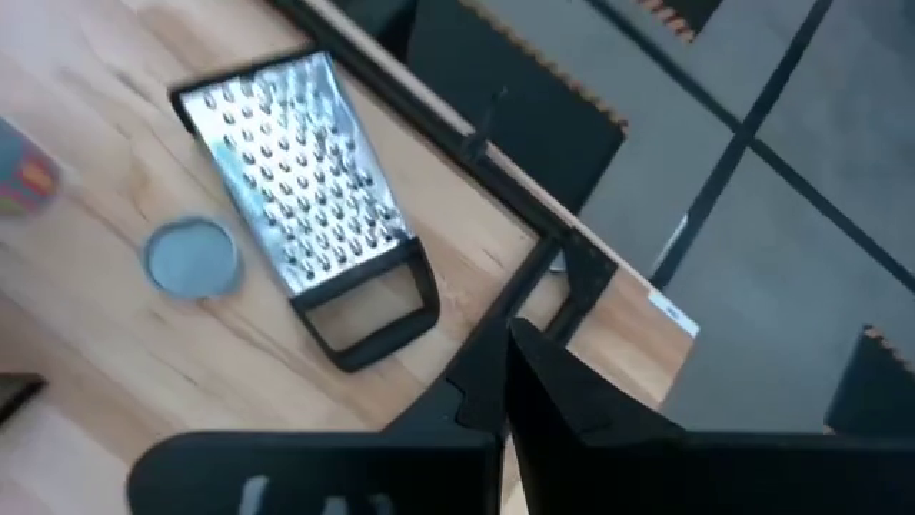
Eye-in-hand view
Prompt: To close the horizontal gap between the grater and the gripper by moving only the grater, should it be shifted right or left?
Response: right

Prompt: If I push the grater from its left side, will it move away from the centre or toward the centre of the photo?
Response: toward the centre

